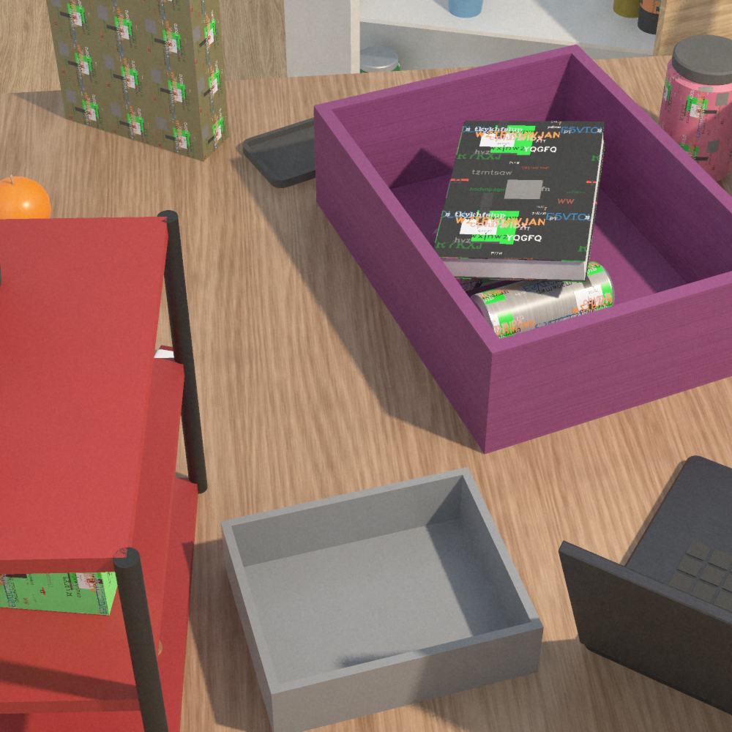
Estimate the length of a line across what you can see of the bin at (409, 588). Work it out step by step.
Real size: about 21.1 cm
Edge pixels: (244, 630), (512, 563)
Size in pixels = sqrt((512 - 244)^2 + (630 - 563)^2) = 276 px
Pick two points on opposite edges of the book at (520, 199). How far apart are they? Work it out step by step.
Real size: about 14.2 cm
Edge pixels: (446, 197), (596, 202)
Size in pixels = sqrt((596 - 446)^2 + (202 - 197)^2) = 150 px
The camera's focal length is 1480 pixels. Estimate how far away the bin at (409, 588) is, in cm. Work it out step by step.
Depth = focal length * real size / size in pixels = 1480 * 21.1 / 276 = 113.1 cm
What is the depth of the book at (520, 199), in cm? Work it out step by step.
Depth = focal length * real size / size in pixels = 1480 * 14.2 / 150 = 140.1 cm
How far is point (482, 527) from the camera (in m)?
1.17
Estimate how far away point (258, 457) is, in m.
1.29
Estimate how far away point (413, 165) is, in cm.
156.5
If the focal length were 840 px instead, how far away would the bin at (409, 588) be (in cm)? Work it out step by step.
Depth = focal length * real size / size in pixels = 840 * 21.1 / 276 = 64.2 cm
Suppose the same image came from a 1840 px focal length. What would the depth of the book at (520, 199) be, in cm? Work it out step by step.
Depth = focal length * real size / size in pixels = 1840 * 14.2 / 150 = 174.2 cm
